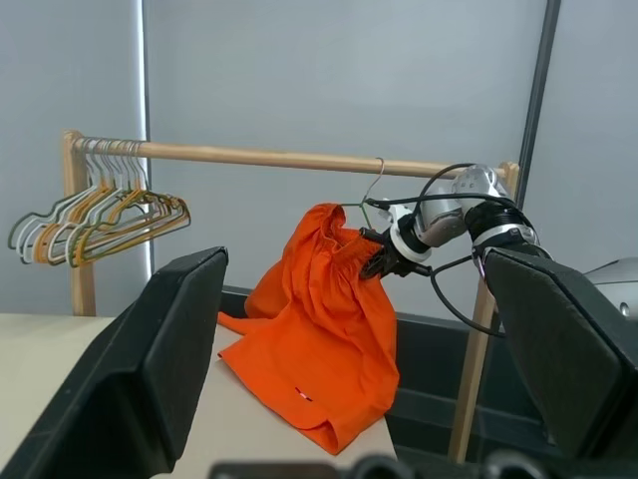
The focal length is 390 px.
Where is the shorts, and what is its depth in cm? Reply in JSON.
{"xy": [329, 328], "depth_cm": 62.3}
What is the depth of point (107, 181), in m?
0.760
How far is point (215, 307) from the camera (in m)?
0.094
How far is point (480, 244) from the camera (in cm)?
41.2
